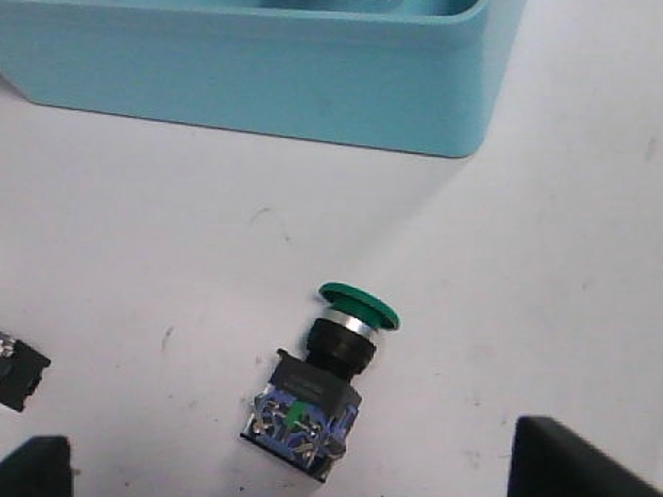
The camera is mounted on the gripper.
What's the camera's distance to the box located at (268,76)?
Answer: approx. 330 millimeters
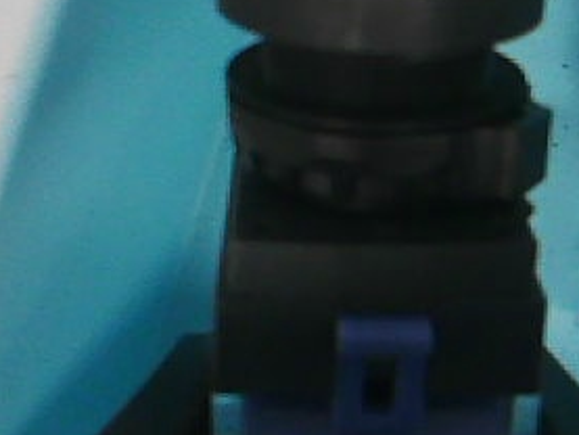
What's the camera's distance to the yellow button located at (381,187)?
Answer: approx. 83 millimeters
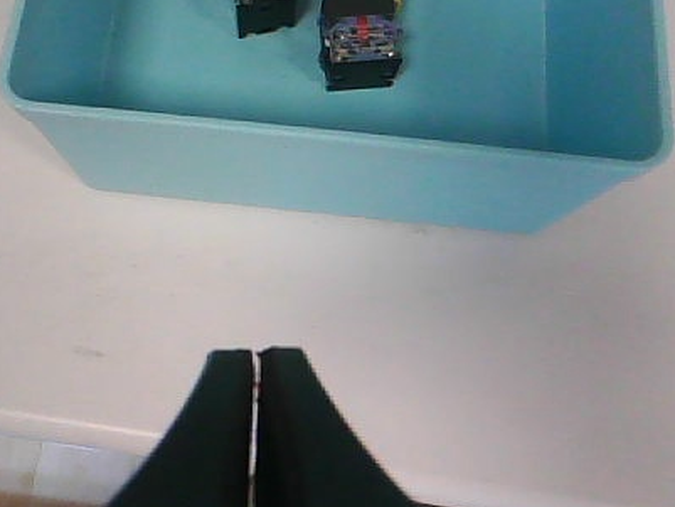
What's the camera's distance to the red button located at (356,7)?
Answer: approx. 373 millimeters
